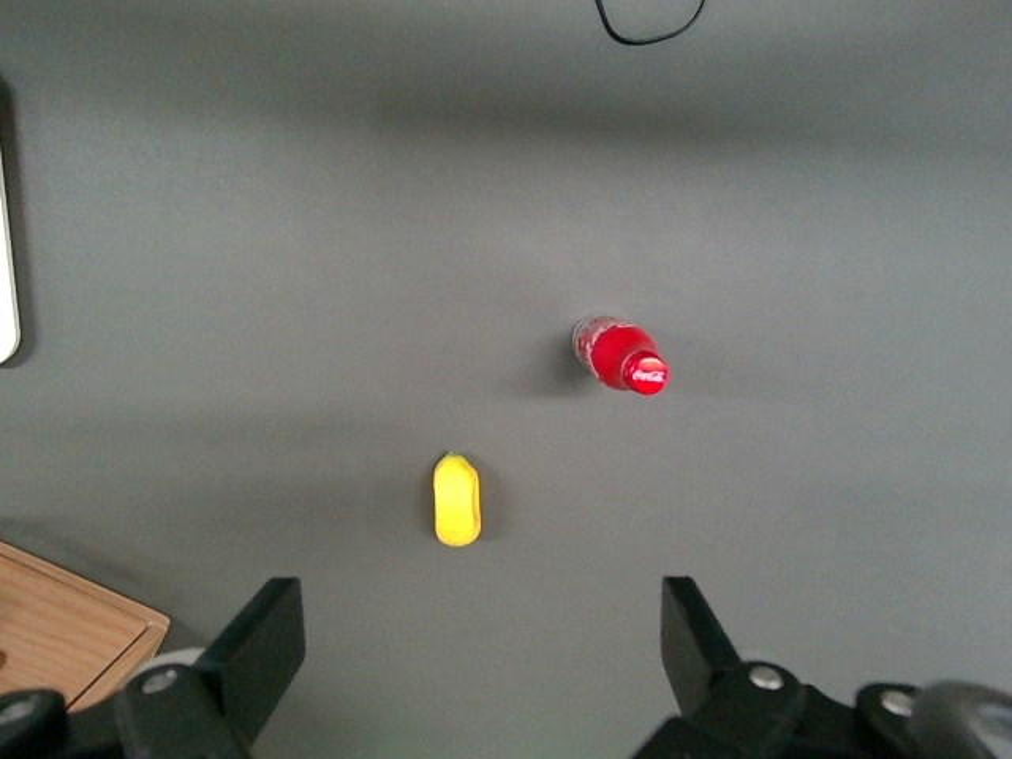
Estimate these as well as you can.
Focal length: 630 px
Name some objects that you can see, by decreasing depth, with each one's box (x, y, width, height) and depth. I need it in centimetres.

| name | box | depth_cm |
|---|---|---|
| yellow object | [433, 454, 48, 93] | 57.1 |
| red soda bottle | [572, 316, 97, 79] | 46.2 |

